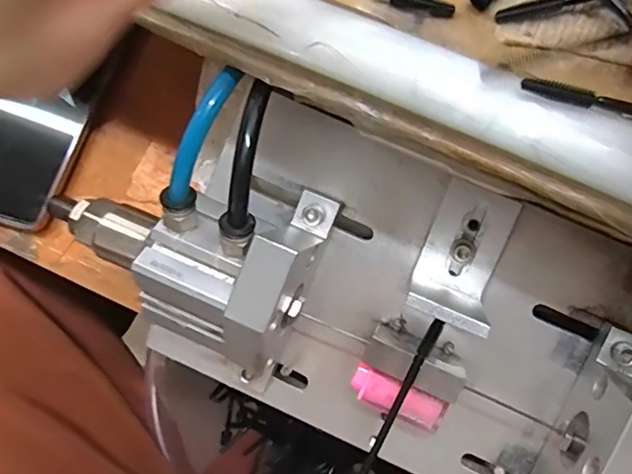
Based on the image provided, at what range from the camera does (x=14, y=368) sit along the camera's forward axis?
1.402ft

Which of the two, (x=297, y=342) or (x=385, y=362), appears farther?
(x=297, y=342)

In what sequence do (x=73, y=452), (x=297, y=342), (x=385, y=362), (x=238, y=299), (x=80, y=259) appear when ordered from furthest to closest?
(x=73, y=452)
(x=80, y=259)
(x=297, y=342)
(x=385, y=362)
(x=238, y=299)

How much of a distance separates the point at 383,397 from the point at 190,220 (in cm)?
12.5

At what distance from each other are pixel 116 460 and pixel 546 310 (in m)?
0.355

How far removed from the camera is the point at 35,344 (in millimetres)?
439

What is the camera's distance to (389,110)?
19.9cm

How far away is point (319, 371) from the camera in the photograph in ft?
0.975

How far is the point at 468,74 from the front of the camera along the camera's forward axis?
0.179 m

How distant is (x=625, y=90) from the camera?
0.623 feet

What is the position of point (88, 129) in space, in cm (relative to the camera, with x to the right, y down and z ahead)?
(-14.4, -6.9, 36.4)

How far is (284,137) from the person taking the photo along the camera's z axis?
297 mm

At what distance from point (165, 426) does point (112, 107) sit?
11.09 inches

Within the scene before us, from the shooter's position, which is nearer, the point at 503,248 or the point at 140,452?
the point at 503,248

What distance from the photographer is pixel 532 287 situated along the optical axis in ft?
0.874

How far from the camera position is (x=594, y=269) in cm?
25.7

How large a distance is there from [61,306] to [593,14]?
1.423 ft

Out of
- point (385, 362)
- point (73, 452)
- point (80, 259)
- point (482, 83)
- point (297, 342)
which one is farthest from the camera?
point (73, 452)

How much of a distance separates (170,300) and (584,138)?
18.7cm

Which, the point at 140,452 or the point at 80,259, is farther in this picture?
the point at 140,452

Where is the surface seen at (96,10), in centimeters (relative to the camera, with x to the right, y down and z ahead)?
(-5.8, -6.1, 15.1)

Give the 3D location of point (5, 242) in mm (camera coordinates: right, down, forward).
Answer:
(-191, 3, 361)
